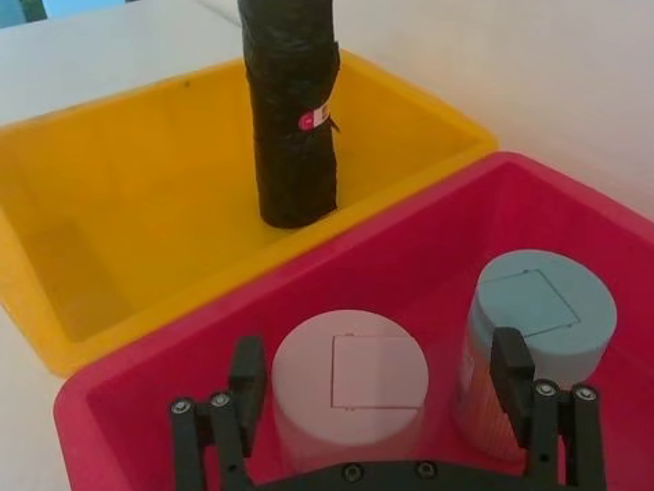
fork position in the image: Can't see any fork.
camera-to-blue-topped cup distance: 7.5 in.
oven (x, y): Not found.
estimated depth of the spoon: Spoon not found.
distance from camera to the pink-topped cup: 6.7 in.
